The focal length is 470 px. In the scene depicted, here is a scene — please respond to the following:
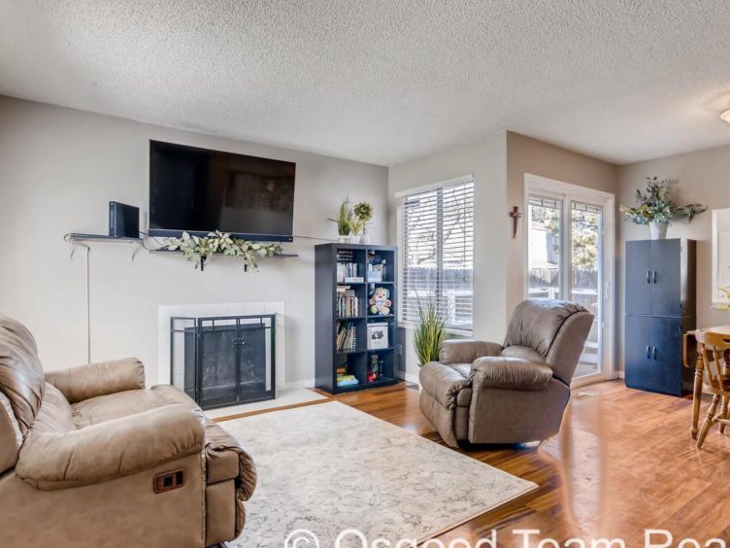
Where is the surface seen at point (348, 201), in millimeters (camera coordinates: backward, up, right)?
(-5468, 830, -165)

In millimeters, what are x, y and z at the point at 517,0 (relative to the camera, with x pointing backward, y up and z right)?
(-2223, 1319, 742)

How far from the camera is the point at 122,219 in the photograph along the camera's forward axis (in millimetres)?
4002

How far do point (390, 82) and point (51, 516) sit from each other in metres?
2.92

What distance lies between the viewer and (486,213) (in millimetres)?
4419

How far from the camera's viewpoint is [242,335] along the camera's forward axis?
4545 mm

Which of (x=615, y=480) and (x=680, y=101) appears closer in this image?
(x=615, y=480)

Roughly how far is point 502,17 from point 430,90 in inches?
40.4

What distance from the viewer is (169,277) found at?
4.46 meters

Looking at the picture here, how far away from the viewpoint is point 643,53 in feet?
8.79

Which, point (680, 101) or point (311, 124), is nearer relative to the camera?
point (680, 101)

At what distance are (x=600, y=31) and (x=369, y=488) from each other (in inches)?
110

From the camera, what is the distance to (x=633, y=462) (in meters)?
2.83

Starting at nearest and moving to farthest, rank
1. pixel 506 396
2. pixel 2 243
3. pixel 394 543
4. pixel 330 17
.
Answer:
pixel 394 543 < pixel 330 17 < pixel 506 396 < pixel 2 243

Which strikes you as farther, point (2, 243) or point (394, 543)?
point (2, 243)

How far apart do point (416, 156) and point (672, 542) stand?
4.21 meters

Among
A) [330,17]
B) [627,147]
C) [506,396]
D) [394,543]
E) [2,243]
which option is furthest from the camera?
[627,147]

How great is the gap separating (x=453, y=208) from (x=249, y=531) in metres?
3.51

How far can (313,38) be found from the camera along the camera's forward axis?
2.71 metres

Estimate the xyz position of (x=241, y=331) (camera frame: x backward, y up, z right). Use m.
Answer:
(-4.54, -0.54, -1.13)

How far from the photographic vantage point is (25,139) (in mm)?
3873

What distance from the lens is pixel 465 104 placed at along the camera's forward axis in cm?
363

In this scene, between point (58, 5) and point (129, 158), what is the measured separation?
1877 millimetres
